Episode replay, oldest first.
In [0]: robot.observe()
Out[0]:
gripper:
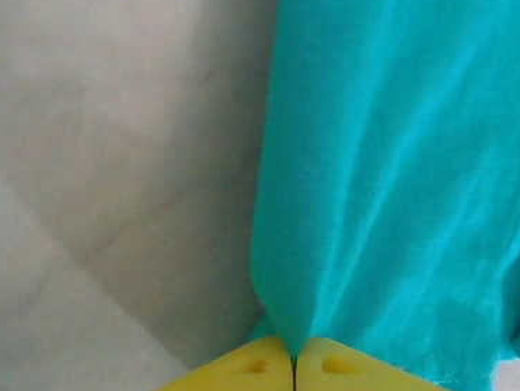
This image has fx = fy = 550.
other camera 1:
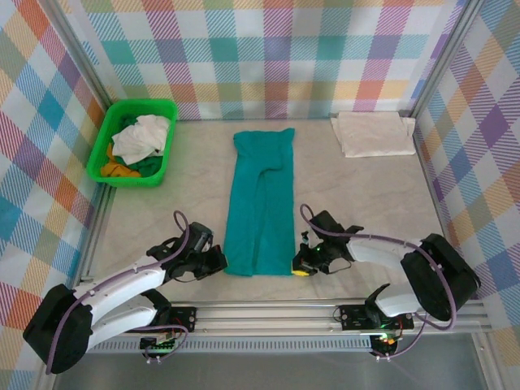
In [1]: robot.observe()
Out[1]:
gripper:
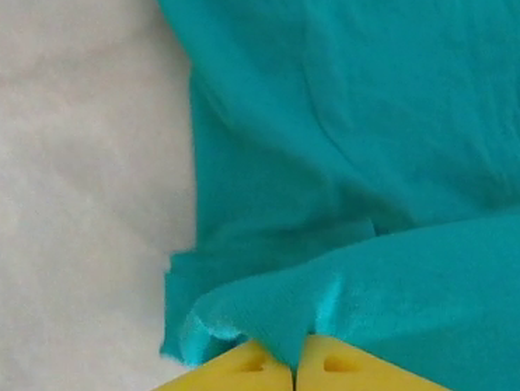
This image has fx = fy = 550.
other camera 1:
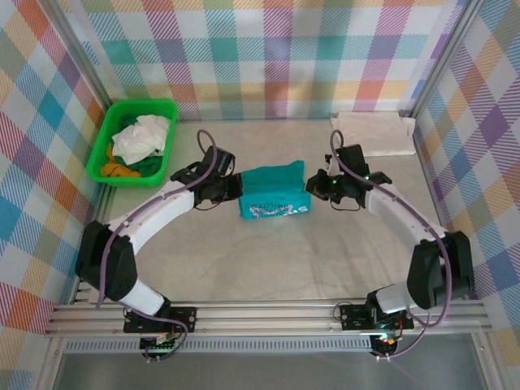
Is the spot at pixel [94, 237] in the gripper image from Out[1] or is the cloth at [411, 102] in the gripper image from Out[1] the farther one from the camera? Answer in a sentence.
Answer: The cloth at [411, 102] in the gripper image from Out[1] is farther.
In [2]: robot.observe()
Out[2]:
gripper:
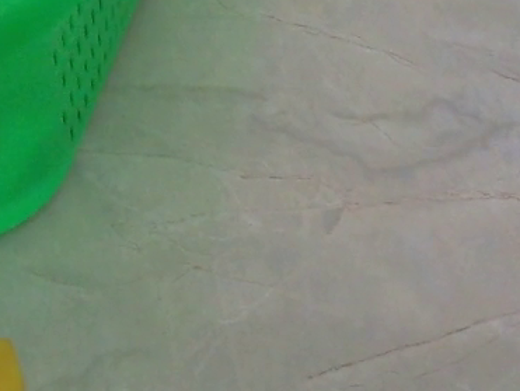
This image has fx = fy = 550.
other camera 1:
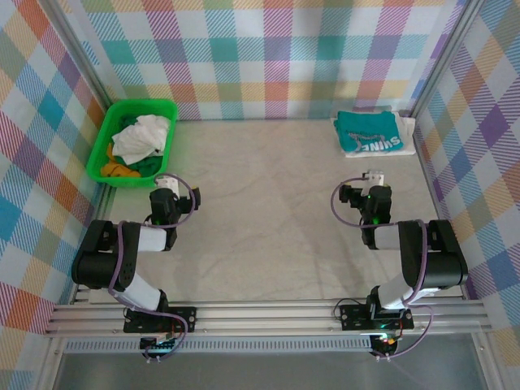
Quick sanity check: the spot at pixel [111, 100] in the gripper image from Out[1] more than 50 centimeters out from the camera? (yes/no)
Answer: No.
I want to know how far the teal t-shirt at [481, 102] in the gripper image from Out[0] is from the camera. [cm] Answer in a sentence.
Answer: Its depth is about 12.1 centimeters.
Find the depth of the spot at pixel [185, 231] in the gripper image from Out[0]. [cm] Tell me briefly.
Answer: 9.8 centimeters, roughly.
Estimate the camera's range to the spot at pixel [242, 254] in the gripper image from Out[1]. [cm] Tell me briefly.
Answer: Somewhere near 22.2 centimeters.
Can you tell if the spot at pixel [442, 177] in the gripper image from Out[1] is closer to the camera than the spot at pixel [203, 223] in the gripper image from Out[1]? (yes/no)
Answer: No.
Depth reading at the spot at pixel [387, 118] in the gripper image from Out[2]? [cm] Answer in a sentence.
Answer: The depth is 20.8 centimeters.
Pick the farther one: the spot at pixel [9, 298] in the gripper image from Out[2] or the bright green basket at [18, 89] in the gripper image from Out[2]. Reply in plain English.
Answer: The spot at pixel [9, 298] in the gripper image from Out[2], by depth.
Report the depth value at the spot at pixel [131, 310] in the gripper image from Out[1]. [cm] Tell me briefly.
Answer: 21.8 centimeters, roughly.
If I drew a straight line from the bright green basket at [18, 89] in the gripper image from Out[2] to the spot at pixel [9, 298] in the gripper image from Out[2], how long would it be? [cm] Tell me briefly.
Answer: 7.0 centimeters
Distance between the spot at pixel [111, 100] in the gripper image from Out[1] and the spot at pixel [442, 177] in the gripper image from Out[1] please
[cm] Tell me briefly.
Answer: Straight line: 15.4 centimeters.
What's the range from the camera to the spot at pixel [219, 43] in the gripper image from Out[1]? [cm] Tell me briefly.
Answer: Depth: 22.0 centimeters.
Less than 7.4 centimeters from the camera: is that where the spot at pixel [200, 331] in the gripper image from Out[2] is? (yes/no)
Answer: No.
